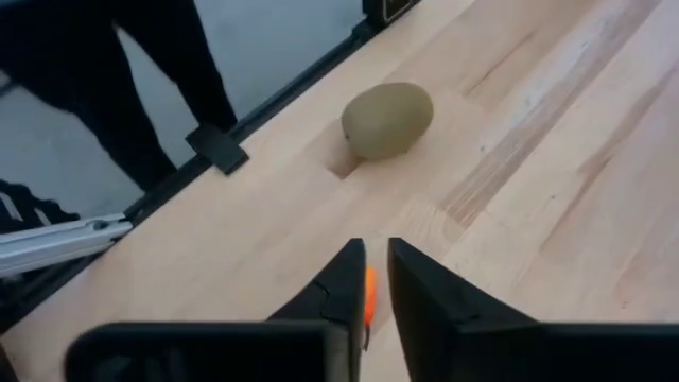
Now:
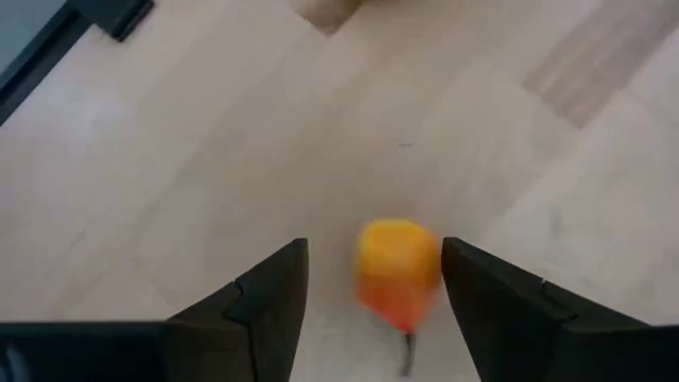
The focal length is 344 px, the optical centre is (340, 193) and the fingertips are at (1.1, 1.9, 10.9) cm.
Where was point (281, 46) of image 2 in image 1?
[316, 184]
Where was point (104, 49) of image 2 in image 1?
[217, 179]
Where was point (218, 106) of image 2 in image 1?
[279, 214]
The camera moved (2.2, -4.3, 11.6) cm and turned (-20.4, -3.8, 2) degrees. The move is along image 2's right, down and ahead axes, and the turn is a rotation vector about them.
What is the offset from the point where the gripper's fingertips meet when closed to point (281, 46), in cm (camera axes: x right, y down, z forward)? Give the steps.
In image 1: (316, 184)
Lens distortion: small
Without the rotation = (316, 184) rotated by (20.4, 3.8, -2) degrees = (336, 55)
Disparity in x = 336 - 281 = 55 px
Pixels from centre = 336 - 340 = -4 px
Depth = (focal length * move right - pixels from centre * move ahead) / disparity = (344 * 2.2 - (-4) * 11.6) / 55 = (756.8 - (-46.4)) / 55 = 803.2 / 55 = 14.6 cm
Right of the camera = (x - centre x) * depth / focal length = (281 - 340) * 14.6 / 344 = -2.5 cm
Down from the camera = (y - centre y) * depth / focal length = (46 - 193) * 14.6 / 344 = -6.2 cm
Offset = (right, down, depth) - fingertips = (-2.5, -6.2, 14.6) - (1.1, 1.9, 10.9) = (-3.6, -8.1, 3.7) cm
Is that point where the fingertips would close? no
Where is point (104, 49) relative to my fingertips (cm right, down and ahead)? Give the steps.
In image 1: (217, 179)
Lens distortion: small
Without the rotation = (217, 179) rotated by (20.4, 3.8, -2) degrees = (231, 55)
Disparity in x = 231 - 104 = 127 px
Pixels from centre = 231 - 340 = -109 px
Depth = (focal length * move right - pixels from centre * move ahead) / disparity = (344 * 2.2 - (-109) * 11.6) / 127 = (756.8 - (-1264.4)) / 127 = 2021.2 / 127 = 15.9 cm
Right of the camera ~ -11.1 cm
Down from the camera ~ -6.8 cm
Offset = (right, down, depth) - fingertips = (-11.1, -6.8, 15.9) - (1.1, 1.9, 10.9) = (-12.2, -8.7, 5.0) cm
Is that point where the fingertips would close? no
